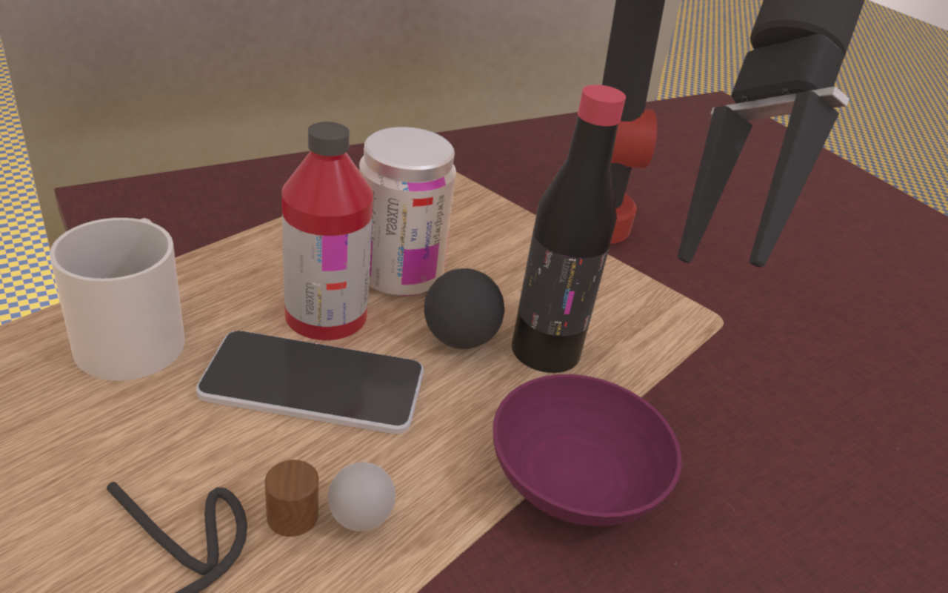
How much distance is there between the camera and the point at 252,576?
483mm

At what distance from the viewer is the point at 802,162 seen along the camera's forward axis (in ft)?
1.64

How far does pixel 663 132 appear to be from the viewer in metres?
1.09

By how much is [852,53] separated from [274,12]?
12.229 feet

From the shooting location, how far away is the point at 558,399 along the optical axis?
0.61 m

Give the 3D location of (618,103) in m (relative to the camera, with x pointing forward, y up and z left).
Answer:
(0.542, 0.130, -0.098)

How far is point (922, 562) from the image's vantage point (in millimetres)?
554

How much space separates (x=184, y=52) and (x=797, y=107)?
0.71 metres

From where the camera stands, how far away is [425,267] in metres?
0.70

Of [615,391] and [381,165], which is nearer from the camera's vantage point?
[615,391]

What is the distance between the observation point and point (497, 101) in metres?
1.21

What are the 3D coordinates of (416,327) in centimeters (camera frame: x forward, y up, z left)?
(69.1, -2.6, 4.9)

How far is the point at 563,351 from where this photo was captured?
652 millimetres

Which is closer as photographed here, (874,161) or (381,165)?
(381,165)

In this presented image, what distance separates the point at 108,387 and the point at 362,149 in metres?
0.45

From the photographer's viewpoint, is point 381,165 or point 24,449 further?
point 381,165

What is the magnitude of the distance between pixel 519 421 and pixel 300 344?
0.618 feet
